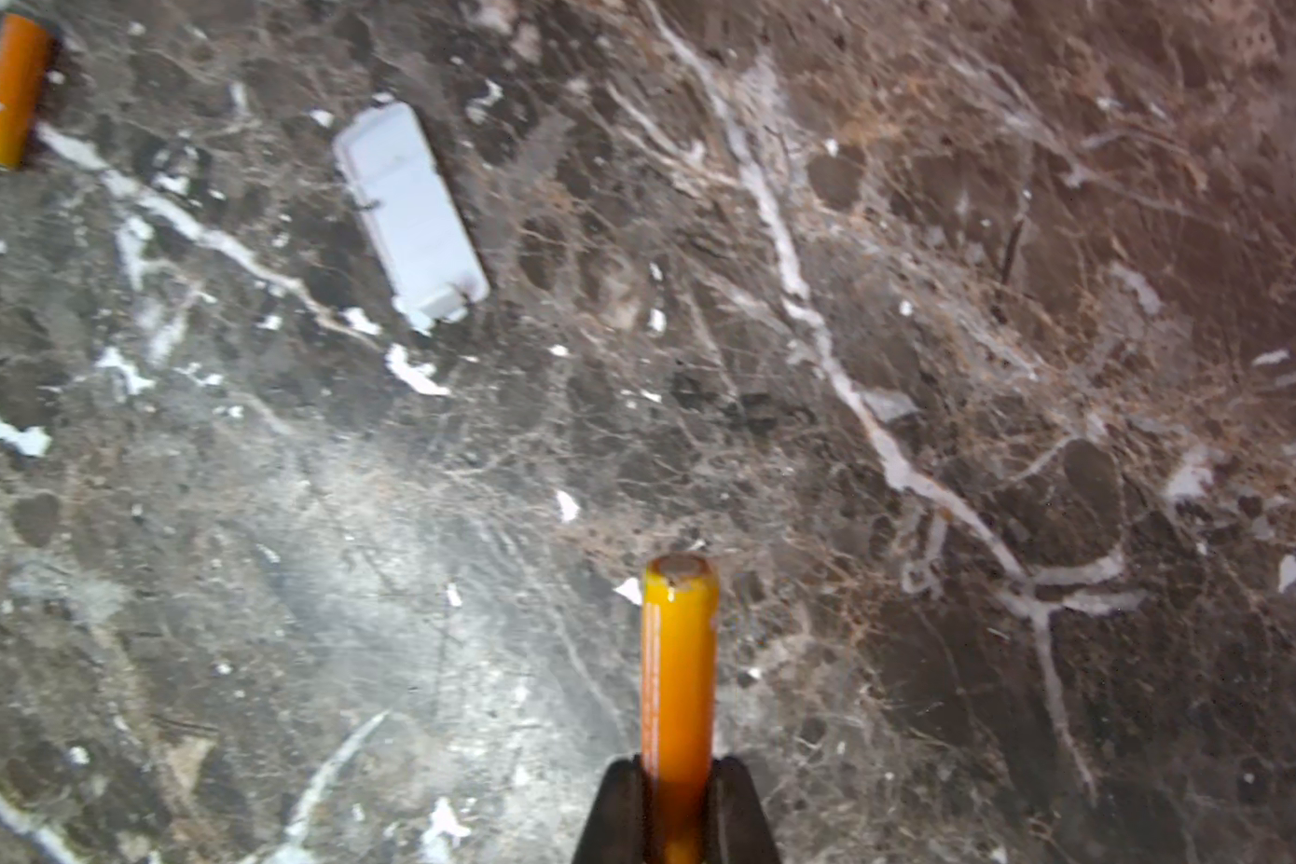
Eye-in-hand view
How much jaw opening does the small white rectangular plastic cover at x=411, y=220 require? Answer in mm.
I'd put it at 27mm.

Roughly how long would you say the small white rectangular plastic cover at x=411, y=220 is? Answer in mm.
around 64mm

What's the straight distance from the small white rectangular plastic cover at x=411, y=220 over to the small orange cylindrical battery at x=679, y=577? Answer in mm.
The distance is about 147mm.

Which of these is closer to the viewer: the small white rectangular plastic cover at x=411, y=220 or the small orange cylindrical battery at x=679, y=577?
The nearer one is the small orange cylindrical battery.

